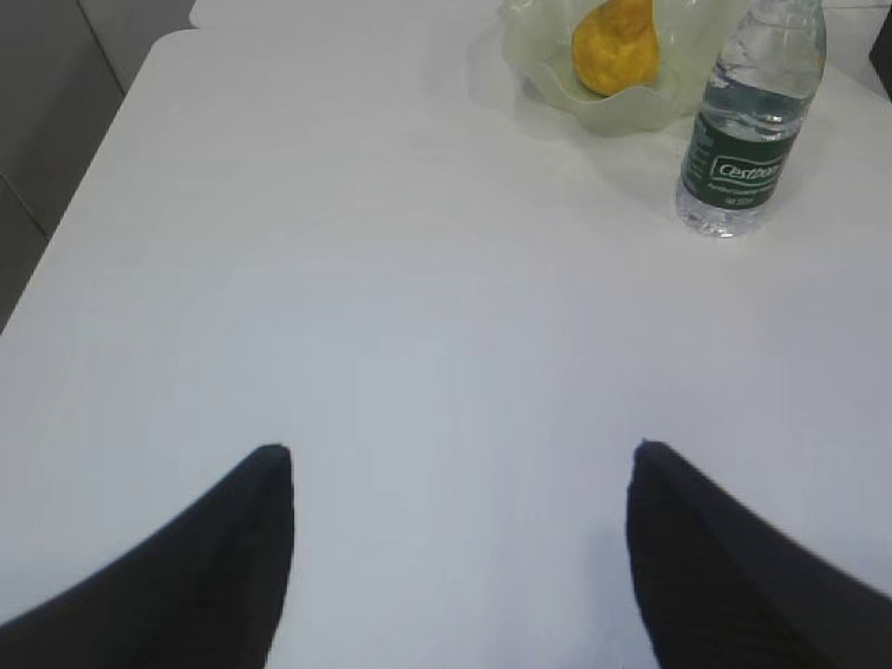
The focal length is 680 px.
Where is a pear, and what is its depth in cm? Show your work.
Location: (615, 41)
Edges: (573, 48), (658, 48)
Size in pixels = 658 − 573 = 85 px
Actual size ≈ 6.5 cm
Depth = focal length × actual size ÷ size in pixels = 680 × 6.5 ÷ 85 = 52.0 cm
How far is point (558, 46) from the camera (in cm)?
60.7
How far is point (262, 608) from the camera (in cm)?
10.4
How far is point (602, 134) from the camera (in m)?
0.544
